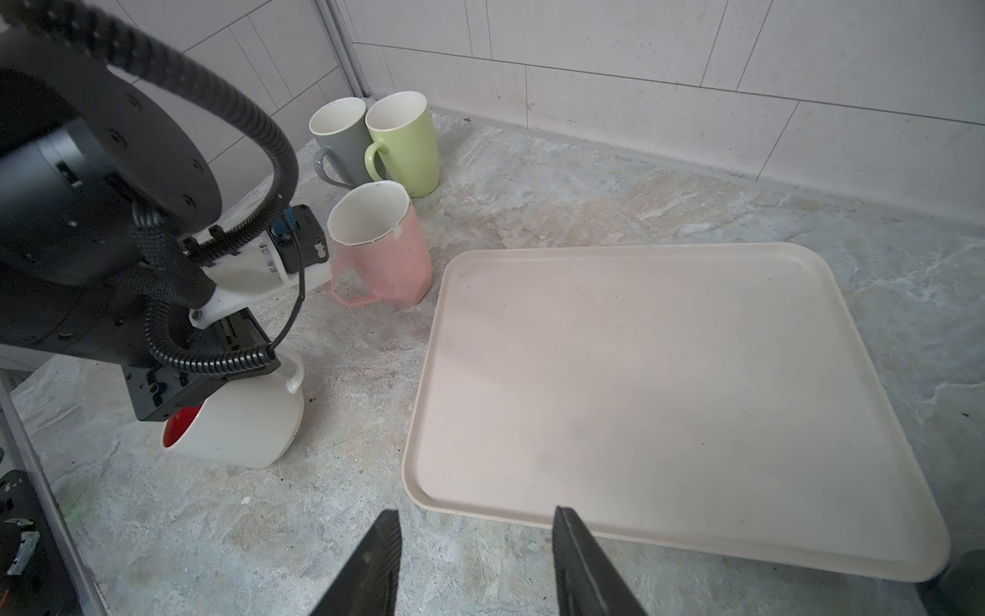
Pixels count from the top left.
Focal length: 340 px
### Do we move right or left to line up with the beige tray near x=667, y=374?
Right, I think.

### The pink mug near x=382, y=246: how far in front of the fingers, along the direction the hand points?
The pink mug near x=382, y=246 is 26.4 centimeters ahead.

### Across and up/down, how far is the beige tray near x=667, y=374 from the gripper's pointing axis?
The gripper should go 17.6 centimeters right and 9.5 centimeters down.

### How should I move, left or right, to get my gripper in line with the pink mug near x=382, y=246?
The pink mug near x=382, y=246? left.

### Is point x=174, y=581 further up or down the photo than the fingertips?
Point x=174, y=581 is further down in the photo.

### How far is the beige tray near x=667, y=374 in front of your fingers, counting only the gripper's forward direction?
It's 21.0 centimeters.

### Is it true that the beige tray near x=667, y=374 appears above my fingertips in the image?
Yes.

